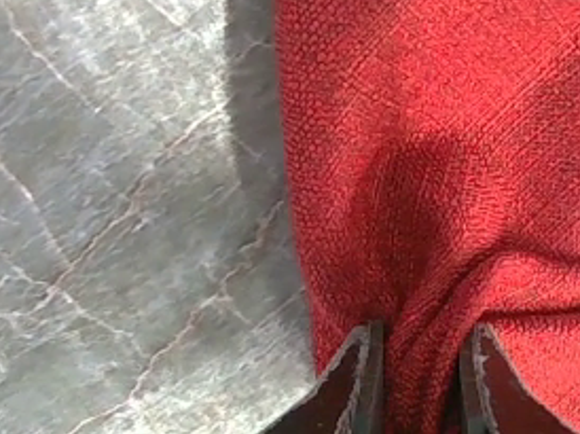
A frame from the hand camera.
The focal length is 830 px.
Estimate the camera's range to the spot at (x=371, y=102). ~5.4 in
How far does the camera sit from the spot at (x=128, y=49)? ~5.0 in
Report the depth value at the spot at (x=43, y=13). ~4.7 in
